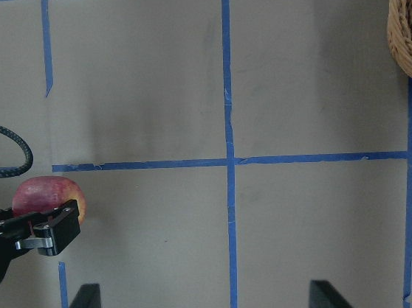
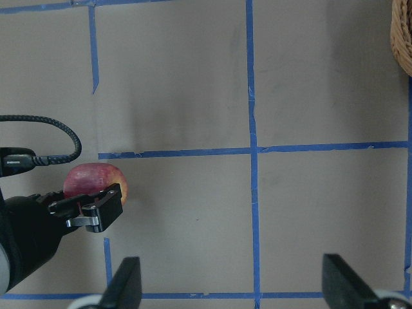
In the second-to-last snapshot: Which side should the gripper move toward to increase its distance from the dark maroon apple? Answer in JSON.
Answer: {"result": "right"}
